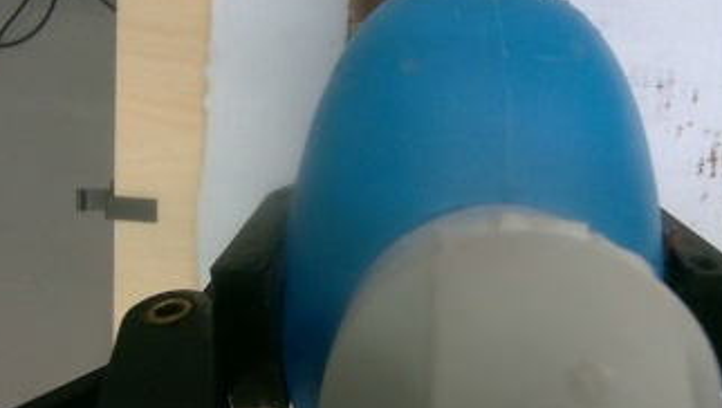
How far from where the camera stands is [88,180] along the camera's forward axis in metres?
1.157

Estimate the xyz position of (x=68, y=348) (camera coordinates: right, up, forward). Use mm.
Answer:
(-700, -347, 1245)

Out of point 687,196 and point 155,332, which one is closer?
point 155,332

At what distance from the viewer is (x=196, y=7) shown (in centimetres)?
41.6

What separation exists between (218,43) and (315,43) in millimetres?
80

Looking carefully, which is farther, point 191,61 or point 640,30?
point 191,61

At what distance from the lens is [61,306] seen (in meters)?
1.224

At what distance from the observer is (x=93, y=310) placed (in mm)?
1220

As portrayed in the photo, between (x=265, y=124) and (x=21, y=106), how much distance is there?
39.60 inches

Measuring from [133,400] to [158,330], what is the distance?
0.014 metres

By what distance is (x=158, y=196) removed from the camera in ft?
1.478

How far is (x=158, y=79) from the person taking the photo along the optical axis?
43.1 centimetres

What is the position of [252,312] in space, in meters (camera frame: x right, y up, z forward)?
(-0.019, -0.019, 0.088)

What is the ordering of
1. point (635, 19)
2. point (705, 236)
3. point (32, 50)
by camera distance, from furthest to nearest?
point (32, 50)
point (705, 236)
point (635, 19)

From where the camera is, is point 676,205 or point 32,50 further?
point 32,50

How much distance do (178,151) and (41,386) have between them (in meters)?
1.142

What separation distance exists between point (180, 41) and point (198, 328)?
15.70 inches

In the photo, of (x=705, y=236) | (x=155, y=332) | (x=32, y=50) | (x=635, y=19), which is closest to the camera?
(x=155, y=332)

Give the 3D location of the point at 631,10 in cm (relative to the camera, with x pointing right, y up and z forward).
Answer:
(22.1, 15.9, 37.3)

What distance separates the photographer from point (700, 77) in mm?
378

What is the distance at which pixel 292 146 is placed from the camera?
0.420m

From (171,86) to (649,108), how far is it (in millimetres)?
408

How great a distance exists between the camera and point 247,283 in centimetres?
8.7
